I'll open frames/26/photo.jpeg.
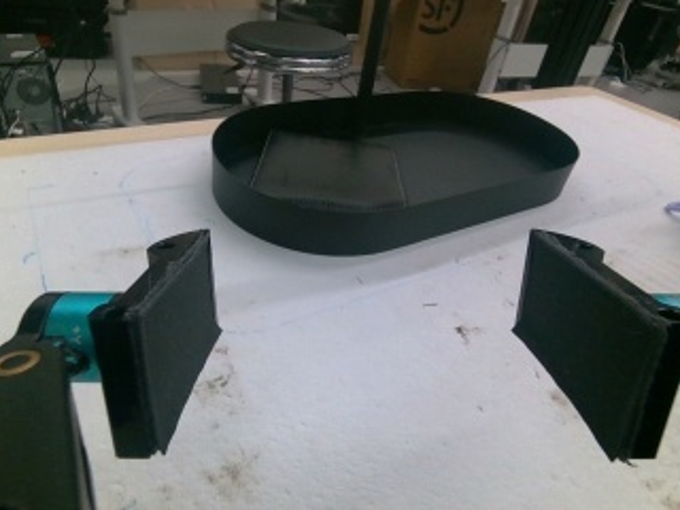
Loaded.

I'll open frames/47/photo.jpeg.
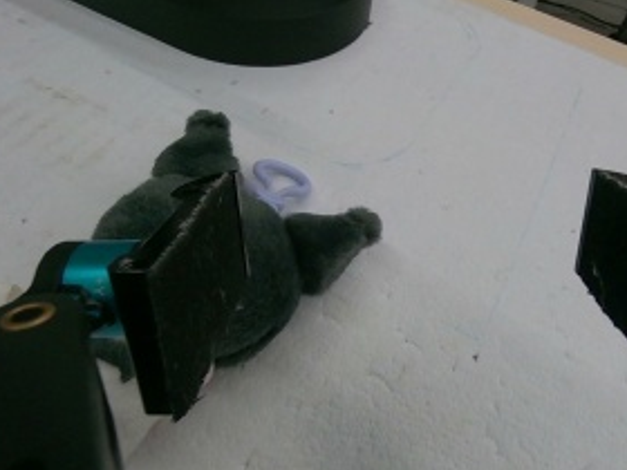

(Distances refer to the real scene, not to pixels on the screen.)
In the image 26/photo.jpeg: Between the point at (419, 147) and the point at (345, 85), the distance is 2255 mm.
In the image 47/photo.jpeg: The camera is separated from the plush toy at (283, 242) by 164 mm.
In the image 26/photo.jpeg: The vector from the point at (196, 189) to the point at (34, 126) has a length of 1376 mm.
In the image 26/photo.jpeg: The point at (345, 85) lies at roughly 2497 mm from the camera.
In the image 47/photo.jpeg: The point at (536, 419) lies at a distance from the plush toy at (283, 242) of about 111 mm.
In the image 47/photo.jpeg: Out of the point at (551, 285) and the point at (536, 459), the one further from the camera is the point at (551, 285).
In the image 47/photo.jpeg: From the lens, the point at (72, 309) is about 74 mm away.
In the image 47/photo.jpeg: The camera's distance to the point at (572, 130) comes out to 265 mm.
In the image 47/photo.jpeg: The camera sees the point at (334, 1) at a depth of 333 mm.
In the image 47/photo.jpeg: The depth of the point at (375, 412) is 169 mm.
